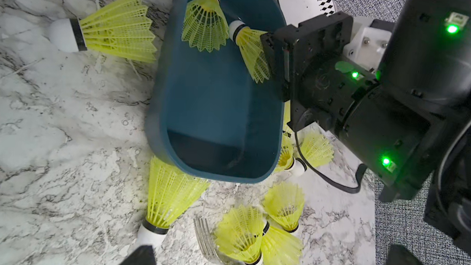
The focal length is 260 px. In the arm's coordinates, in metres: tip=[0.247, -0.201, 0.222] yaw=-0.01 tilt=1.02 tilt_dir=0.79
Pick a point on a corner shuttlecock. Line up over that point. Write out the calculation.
Corner shuttlecock: pixel (176, 189)
Spot straight below the gripper: (91, 203)
Offset right in the image ≈ 0.055 m
Offset up in the image ≈ 0.011 m
Image right, in the arm's axes = (cos(yaw), sin(yaw)) = (cos(-0.01), sin(-0.01)) = (1.000, -0.010)
Image up, in the arm's axes = (-sin(yaw), cos(yaw)) = (0.010, 1.000)
Move = offset right × image right + offset up × image up = 0.055 × (1.000, -0.010) + 0.011 × (0.010, 1.000) = (0.055, 0.010) m
Target = tip + move = (0.247, -0.201) + (0.055, 0.010) = (0.302, -0.191) m
Distance to move = √(0.055² + 0.010²) = 0.056 m
Lined up before moving (within 0.02 m)? 0.056 ≥ 0.02, so no
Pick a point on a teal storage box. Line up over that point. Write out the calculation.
Teal storage box: pixel (214, 119)
Spot straight below the gripper: (91, 203)
Offset right in the image ≈ 0.129 m
Offset up in the image ≈ 0.087 m
Image right, in the arm's axes = (cos(yaw), sin(yaw)) = (cos(-0.01), sin(-0.01)) = (1.000, -0.010)
Image up, in the arm's axes = (-sin(yaw), cos(yaw)) = (0.010, 1.000)
Move = offset right × image right + offset up × image up = 0.129 × (1.000, -0.010) + 0.087 × (0.010, 1.000) = (0.130, 0.086) m
Target = tip + move = (0.247, -0.201) + (0.130, 0.086) = (0.377, -0.115) m
Distance to move = √(0.130² + 0.086²) = 0.156 m
Lined up before moving (within 0.02 m)? 0.156 ≥ 0.02, so no
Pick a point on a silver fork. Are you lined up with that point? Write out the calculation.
Silver fork: pixel (211, 254)
Spot straight below the gripper: (91, 203)
Offset right in the image ≈ 0.134 m
Offset up in the image ≈ -0.069 m
Image right, in the arm's axes = (cos(yaw), sin(yaw)) = (cos(-0.01), sin(-0.01)) = (1.000, -0.010)
Image up, in the arm's axes = (-sin(yaw), cos(yaw)) = (0.010, 1.000)
Move = offset right × image right + offset up × image up = 0.134 × (1.000, -0.010) + (-0.069) × (0.010, 1.000) = (0.133, -0.070) m
Target = tip + move = (0.247, -0.201) + (0.133, -0.070) = (0.380, -0.271) m
Distance to move = √(0.133² + (-0.070)²) = 0.150 m
Lined up (within 0.02 m)? 0.150 ≥ 0.02, so no
